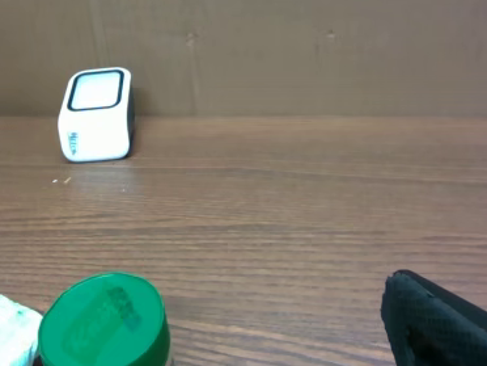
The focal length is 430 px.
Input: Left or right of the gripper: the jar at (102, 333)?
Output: left
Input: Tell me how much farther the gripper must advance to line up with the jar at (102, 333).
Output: 7.9 cm
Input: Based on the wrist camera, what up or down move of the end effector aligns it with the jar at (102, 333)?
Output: down 10.7 cm
